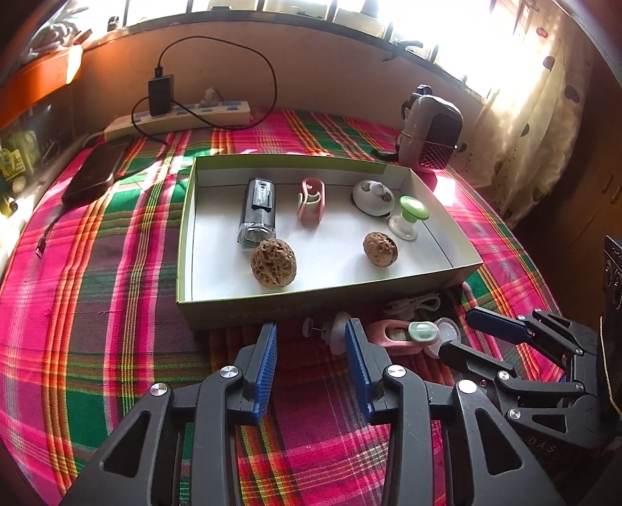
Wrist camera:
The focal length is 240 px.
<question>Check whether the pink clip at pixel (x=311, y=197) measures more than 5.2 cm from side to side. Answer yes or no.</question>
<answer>No</answer>
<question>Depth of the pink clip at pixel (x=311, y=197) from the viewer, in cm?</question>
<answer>20.9 cm</answer>
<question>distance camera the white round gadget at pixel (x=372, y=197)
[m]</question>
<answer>0.227 m</answer>
